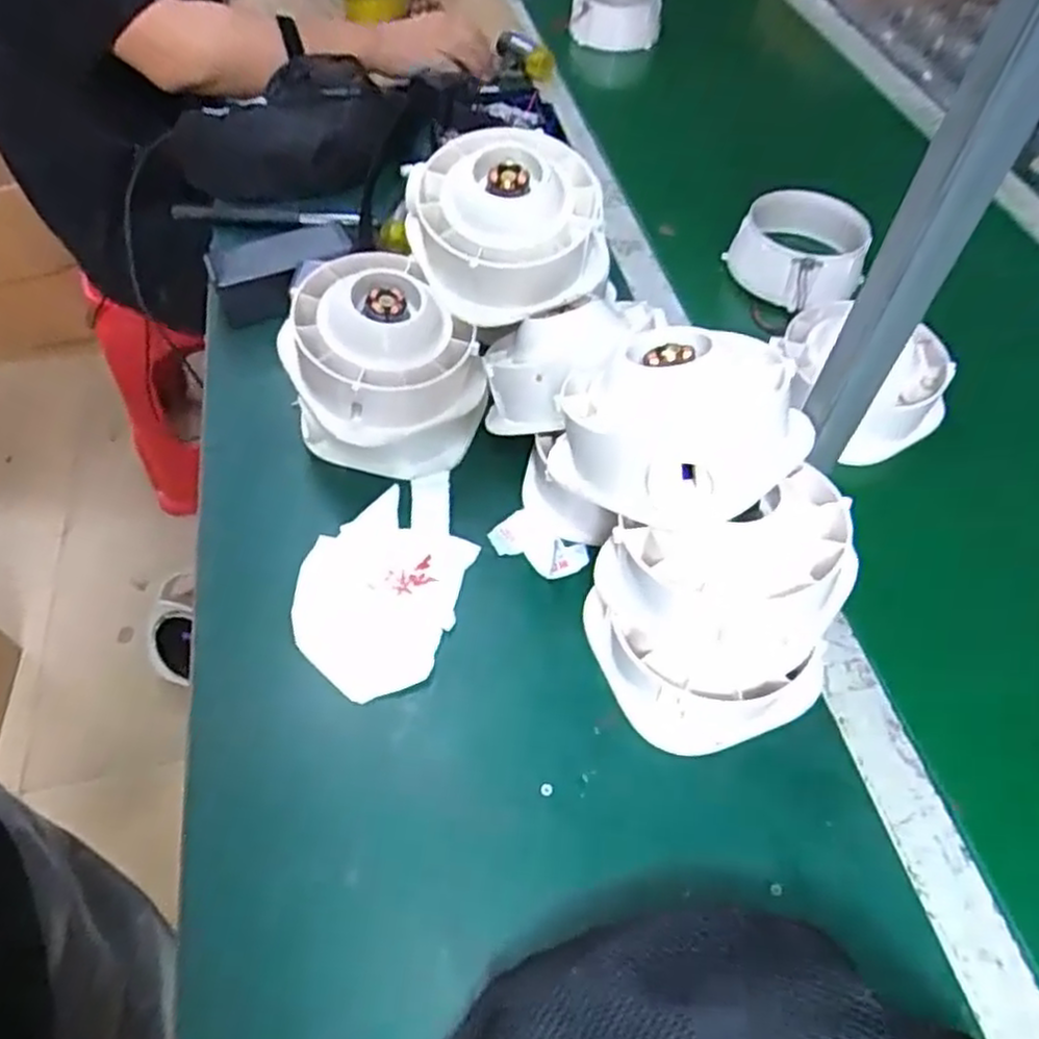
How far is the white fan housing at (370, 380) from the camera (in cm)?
56.6
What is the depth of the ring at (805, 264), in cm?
71.8
